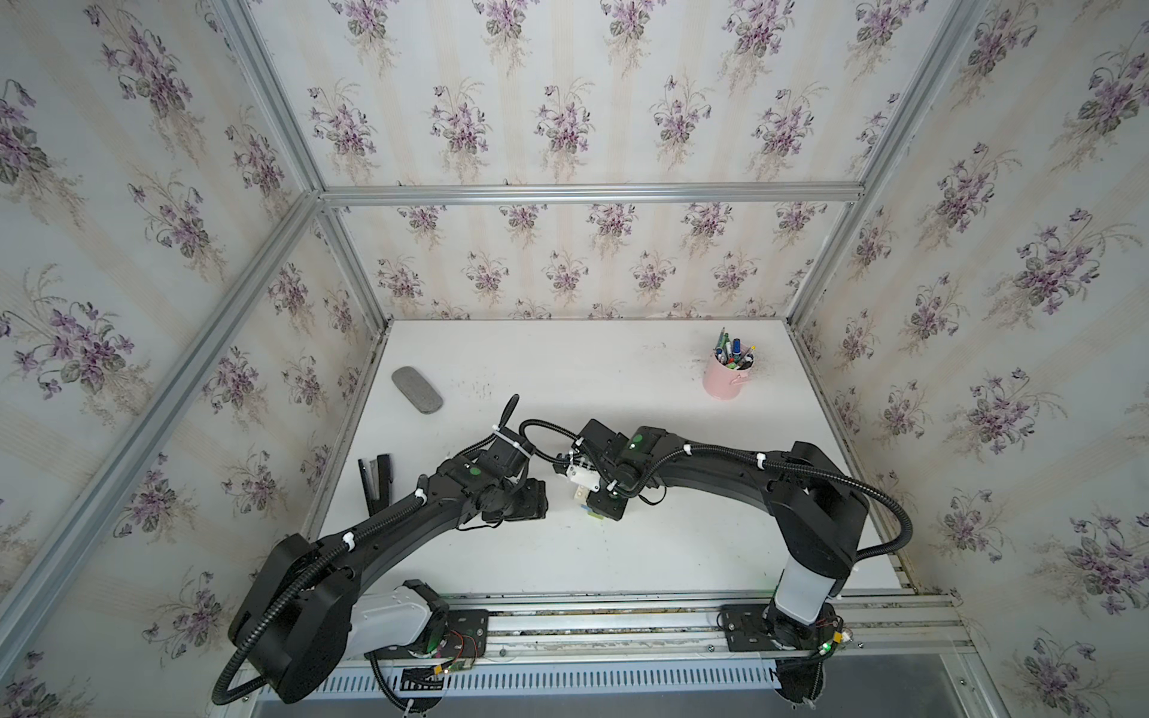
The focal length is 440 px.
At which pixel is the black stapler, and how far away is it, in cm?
(376, 473), 90.3 cm
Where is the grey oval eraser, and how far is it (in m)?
(407, 380), 1.050 m
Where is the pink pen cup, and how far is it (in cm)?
(725, 372), 98.3 cm
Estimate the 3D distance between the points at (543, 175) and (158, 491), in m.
0.855
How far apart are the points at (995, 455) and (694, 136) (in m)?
0.779
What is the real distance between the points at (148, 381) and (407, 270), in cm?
61.3
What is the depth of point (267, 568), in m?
0.421
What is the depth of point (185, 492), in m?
0.647
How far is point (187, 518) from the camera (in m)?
0.649
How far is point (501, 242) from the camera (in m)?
1.076
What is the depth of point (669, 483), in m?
0.593
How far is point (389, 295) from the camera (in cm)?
118.0
